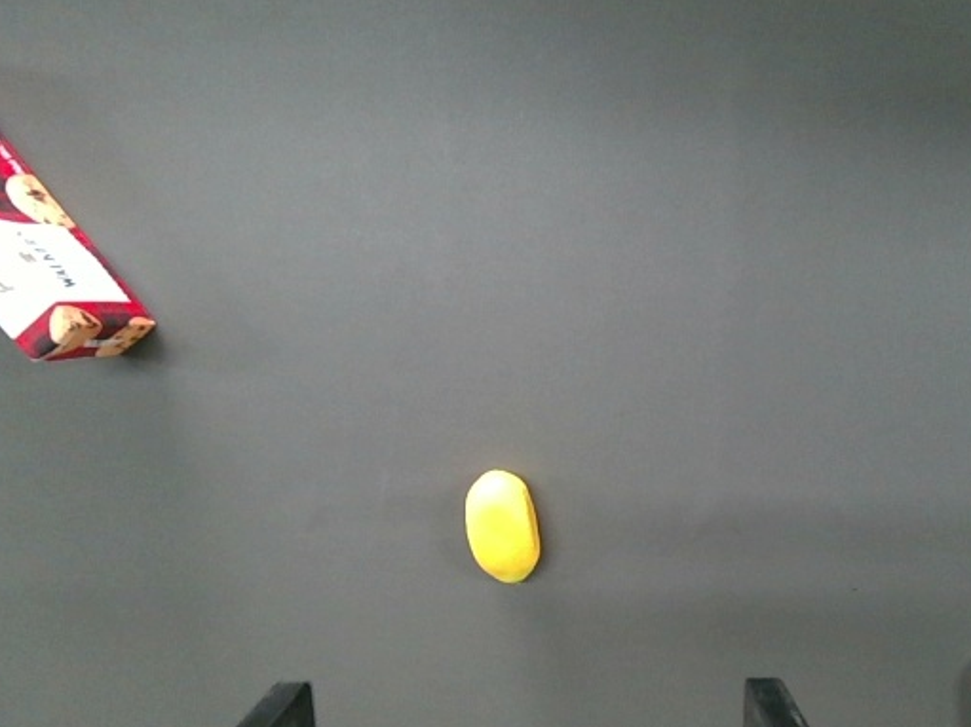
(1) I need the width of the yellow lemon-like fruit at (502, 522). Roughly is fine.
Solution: Close to 2 inches.
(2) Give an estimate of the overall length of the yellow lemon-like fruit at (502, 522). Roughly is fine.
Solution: Approximately 3 inches.
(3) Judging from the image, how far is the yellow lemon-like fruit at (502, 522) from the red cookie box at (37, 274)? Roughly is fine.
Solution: 13 inches or so.
